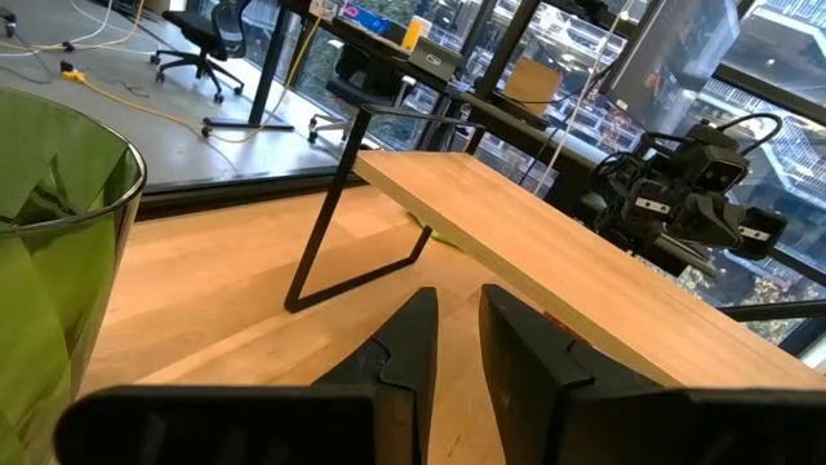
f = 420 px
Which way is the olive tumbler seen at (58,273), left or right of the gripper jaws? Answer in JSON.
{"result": "left"}
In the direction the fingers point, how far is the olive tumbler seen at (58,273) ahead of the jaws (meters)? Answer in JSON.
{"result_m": 0.009}
